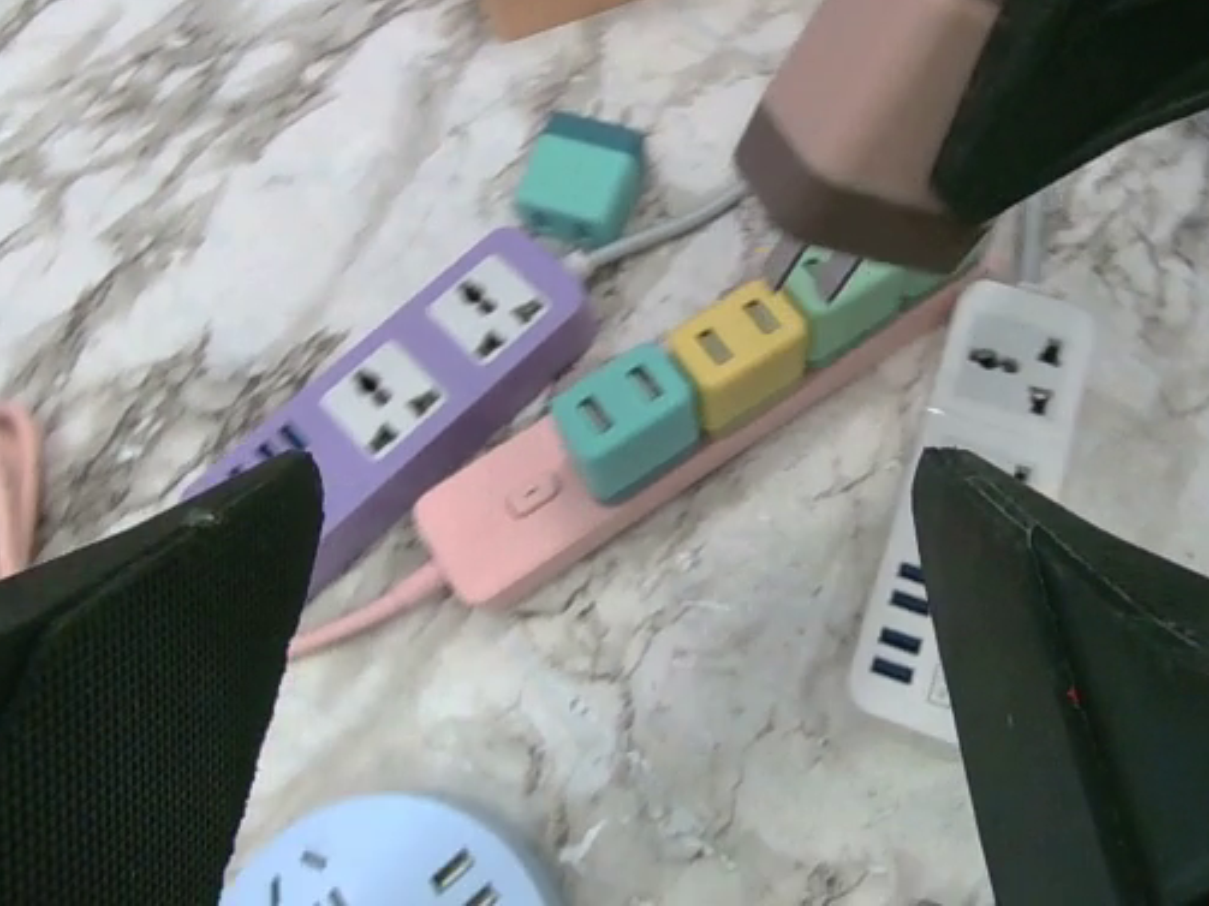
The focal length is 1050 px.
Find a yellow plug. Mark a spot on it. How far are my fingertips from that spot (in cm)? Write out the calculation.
Where the fingertips would meet: pixel (617, 472), depth ≈ 14.9 cm
Yellow plug: pixel (739, 342), depth ≈ 32.1 cm
Forward = object depth − fingertip depth = 32.1 − 14.9 = 17.2 cm
Right of the fingertips ≈ 2.9 cm
Down from the fingertips ≈ -1.9 cm
Total distance = √(forward² + right² + down²) = √(17.2² + 2.9² + (-1.9)²) = 17.5 cm
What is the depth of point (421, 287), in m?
0.420
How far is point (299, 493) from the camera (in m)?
0.139
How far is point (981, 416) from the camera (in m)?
0.352
